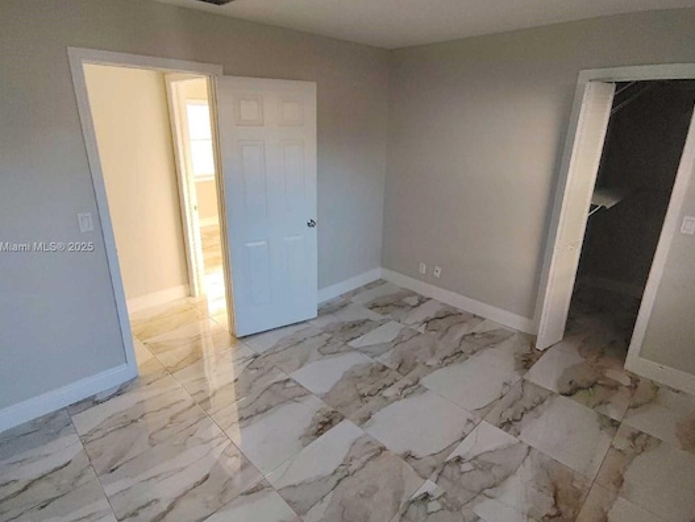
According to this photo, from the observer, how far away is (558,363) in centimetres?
298

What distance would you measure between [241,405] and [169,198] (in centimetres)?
216

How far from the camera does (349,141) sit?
3.65 metres

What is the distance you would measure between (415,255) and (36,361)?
10.6 feet

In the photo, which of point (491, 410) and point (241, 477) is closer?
point (241, 477)

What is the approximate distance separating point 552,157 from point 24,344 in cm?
380

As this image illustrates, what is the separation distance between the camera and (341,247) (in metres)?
3.98

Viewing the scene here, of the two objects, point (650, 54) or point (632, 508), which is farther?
point (650, 54)

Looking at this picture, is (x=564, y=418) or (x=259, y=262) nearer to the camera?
(x=564, y=418)

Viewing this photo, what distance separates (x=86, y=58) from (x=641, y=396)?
409 cm

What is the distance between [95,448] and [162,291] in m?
1.82

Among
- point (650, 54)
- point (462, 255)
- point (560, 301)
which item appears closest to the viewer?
point (650, 54)

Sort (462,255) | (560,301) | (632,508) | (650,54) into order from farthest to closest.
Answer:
(462,255) → (560,301) → (650,54) → (632,508)

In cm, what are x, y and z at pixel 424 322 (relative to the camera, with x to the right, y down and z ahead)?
(72, 57, 357)

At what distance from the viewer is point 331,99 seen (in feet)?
11.1

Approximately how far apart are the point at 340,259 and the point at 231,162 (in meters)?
1.62

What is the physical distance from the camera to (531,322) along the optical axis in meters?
3.36

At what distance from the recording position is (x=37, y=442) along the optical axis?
87.9 inches

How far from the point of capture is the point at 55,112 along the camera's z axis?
2.09 meters

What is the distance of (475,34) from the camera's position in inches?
119

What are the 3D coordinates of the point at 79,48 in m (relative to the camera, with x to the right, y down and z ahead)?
(-1.49, -1.18, 2.06)

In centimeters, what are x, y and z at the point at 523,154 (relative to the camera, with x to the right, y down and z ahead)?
(143, -87, 305)

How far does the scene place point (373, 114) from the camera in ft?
12.4
